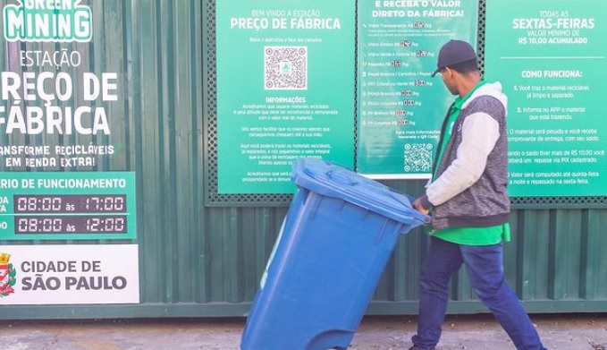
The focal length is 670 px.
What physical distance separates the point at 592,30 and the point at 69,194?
12.0 ft

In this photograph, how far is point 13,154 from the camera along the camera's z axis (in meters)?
4.41

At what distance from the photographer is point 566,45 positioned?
4.46m

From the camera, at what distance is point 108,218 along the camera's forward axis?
4.46m

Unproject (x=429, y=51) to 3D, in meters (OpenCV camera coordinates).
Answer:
(0.84, -0.82, 4.44)

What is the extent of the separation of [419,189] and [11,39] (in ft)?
9.45

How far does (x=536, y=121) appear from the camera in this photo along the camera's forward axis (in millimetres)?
4500

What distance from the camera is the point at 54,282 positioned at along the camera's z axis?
4.48 metres

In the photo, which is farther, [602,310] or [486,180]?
[602,310]

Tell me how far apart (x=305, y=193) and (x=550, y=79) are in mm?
2092

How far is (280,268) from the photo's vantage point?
134 inches

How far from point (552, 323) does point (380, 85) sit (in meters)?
2.13

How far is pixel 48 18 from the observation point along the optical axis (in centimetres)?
434

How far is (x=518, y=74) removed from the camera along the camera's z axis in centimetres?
447

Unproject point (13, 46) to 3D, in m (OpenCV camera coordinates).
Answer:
(-1.89, -0.84, 4.36)

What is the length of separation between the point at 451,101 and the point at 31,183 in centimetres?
285

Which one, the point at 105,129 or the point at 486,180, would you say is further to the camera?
the point at 105,129

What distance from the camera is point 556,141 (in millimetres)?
4512

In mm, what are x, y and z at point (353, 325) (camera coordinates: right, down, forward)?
(261, 784, 3482)

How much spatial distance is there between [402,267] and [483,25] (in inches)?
68.0

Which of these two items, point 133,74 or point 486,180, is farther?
point 133,74
